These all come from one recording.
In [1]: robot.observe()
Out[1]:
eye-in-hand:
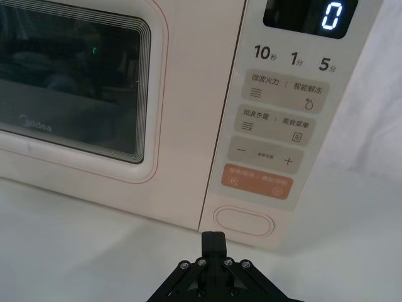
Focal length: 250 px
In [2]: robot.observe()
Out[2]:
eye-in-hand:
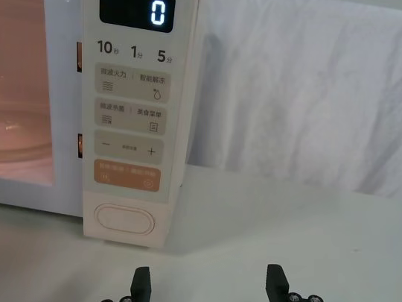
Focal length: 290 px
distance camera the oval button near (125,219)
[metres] 0.274 meters.
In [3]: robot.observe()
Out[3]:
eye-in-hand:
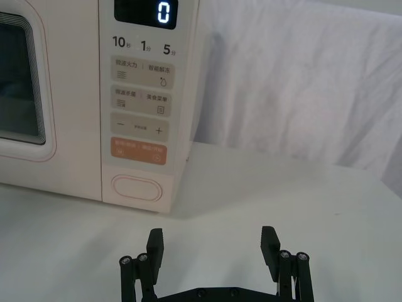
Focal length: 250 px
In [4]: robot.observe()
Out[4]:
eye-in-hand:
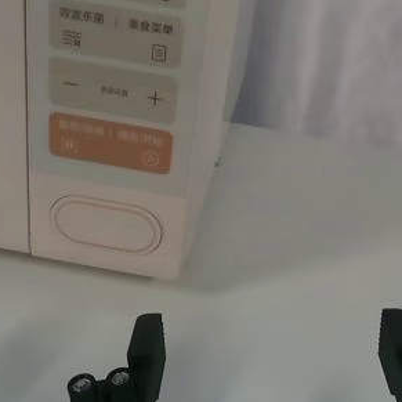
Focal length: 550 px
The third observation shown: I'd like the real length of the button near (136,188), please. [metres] 0.056 meters or so.
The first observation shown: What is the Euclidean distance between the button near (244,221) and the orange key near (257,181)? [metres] Looks like 0.047 meters.
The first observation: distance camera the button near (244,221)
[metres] The camera is 0.233 meters from the button near (244,221).
